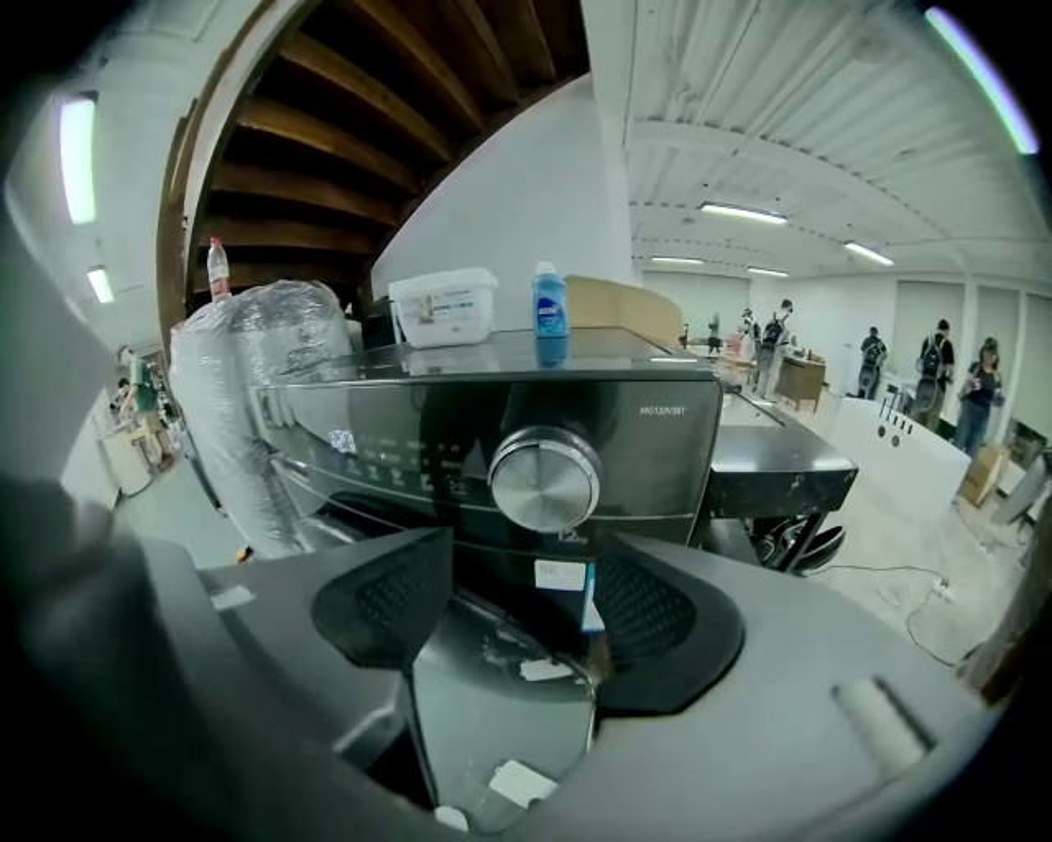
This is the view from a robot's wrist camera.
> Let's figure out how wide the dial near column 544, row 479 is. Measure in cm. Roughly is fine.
The breadth of the dial near column 544, row 479 is about 6 cm.
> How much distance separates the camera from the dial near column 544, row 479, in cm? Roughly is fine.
The dial near column 544, row 479 is at a depth of 13 cm.
